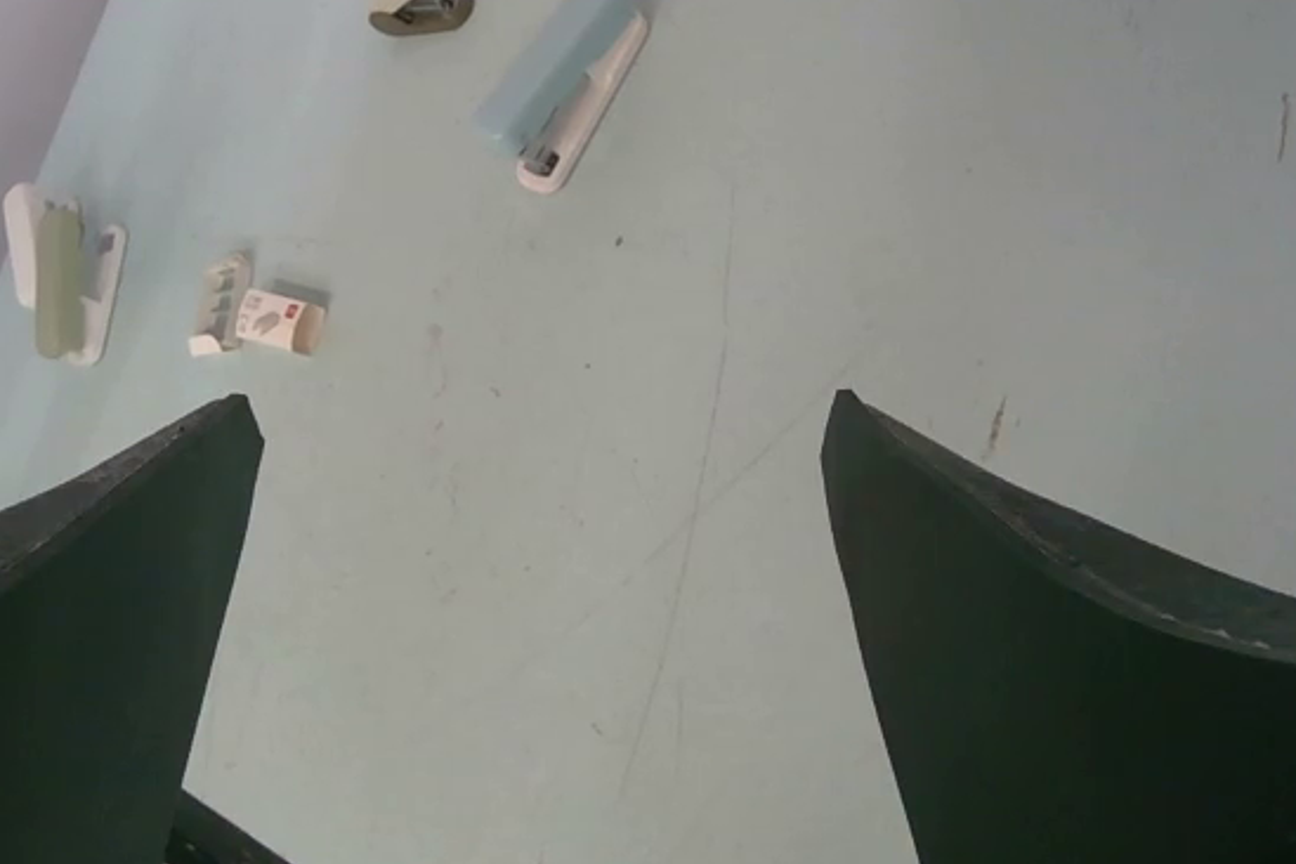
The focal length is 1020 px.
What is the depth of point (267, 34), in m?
0.72
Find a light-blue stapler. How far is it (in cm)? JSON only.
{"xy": [541, 114], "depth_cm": 49.0}
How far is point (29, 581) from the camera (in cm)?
8.4
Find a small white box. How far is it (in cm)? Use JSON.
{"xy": [277, 317], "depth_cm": 58.9}
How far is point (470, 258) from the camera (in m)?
0.54
